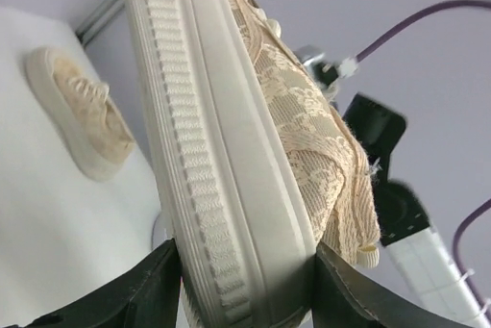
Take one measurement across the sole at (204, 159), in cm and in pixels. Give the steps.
Real size ≈ 4.4 cm
Opposite edges: (154, 172), (280, 142)
Size in pixels = sqrt((280 - 154)^2 + (172 - 142)^2) = 130 px
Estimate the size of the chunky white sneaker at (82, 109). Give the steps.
Real size ≈ 24.3 cm
Opposite edges: (46, 47), (118, 170)
Size in pixels = sqrt((118 - 46)^2 + (170 - 47)^2) = 143 px
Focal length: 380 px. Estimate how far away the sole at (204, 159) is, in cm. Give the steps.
Depth = focal length * real size / size in pixels = 380 * 4.4 / 130 = 12.9 cm
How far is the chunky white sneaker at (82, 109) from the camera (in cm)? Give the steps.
Depth = focal length * real size / size in pixels = 380 * 24.3 / 143 = 64.6 cm
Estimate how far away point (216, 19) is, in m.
0.139
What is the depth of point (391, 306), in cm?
8.2
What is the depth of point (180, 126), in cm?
12.5
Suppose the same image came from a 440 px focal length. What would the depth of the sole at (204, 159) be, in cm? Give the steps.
Depth = focal length * real size / size in pixels = 440 * 4.4 / 130 = 14.9 cm
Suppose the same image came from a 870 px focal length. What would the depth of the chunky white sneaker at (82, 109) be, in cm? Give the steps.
Depth = focal length * real size / size in pixels = 870 * 24.3 / 143 = 147.8 cm
